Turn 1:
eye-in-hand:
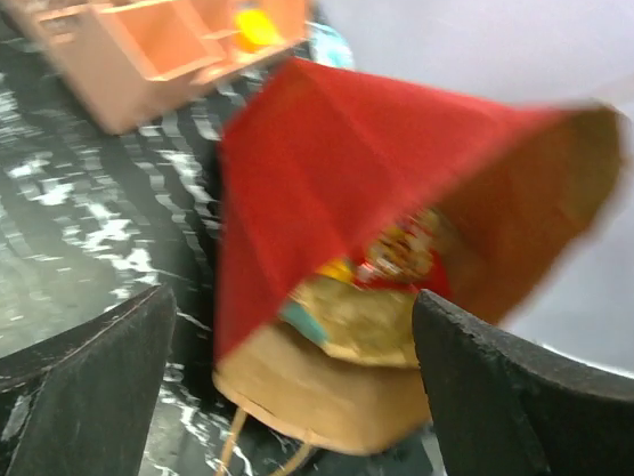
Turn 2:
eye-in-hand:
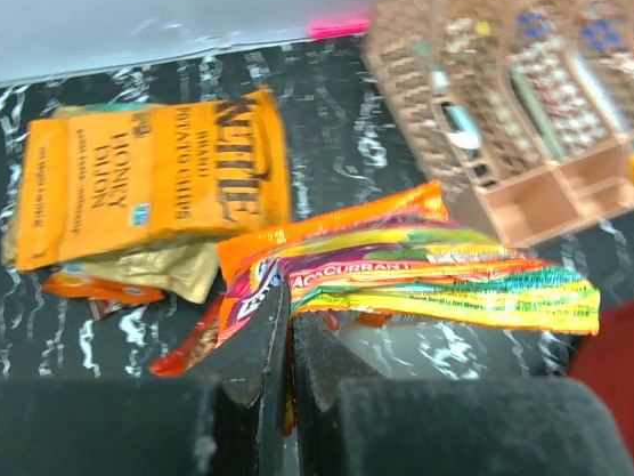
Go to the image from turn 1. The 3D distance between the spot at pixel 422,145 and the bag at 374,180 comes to 0.038 m.
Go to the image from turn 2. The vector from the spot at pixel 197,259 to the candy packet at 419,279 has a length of 0.354 m.
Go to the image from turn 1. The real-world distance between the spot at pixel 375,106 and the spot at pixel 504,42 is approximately 0.415 m.
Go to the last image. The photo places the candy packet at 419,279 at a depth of 0.124 m.
